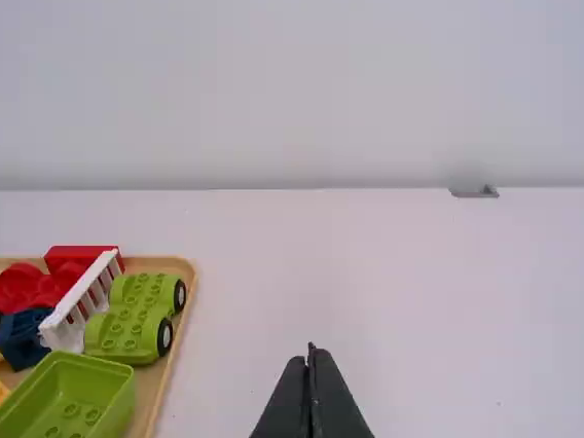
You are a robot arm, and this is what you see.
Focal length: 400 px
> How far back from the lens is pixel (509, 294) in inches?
14.9 in.
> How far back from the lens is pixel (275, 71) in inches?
20.3 in.
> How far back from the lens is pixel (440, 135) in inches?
22.0 in.
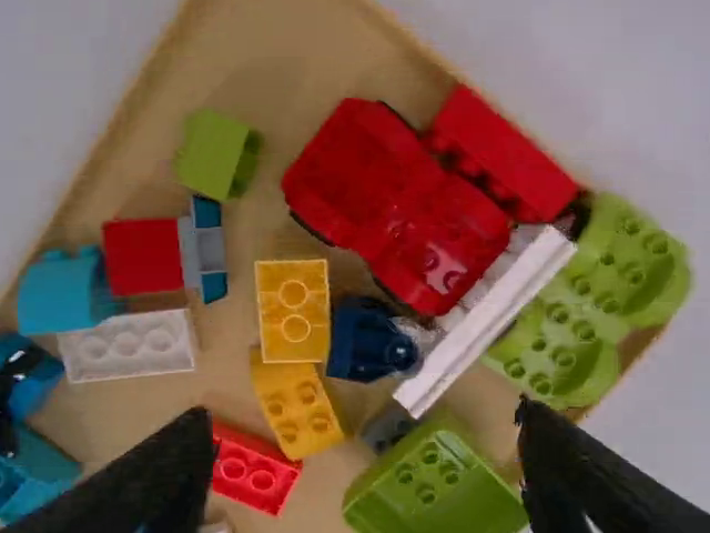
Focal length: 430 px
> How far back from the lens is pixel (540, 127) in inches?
8.3 in.
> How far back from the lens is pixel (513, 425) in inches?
9.4 in.
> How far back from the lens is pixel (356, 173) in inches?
7.2 in.
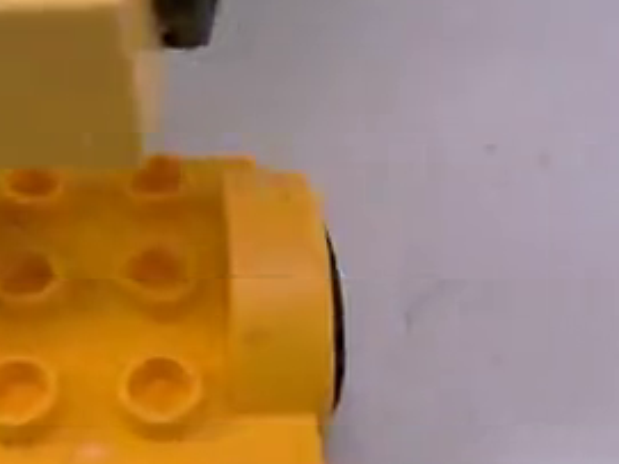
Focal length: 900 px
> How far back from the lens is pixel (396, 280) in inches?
5.7 in.
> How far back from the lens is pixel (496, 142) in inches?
6.6 in.
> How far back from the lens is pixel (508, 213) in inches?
6.2 in.
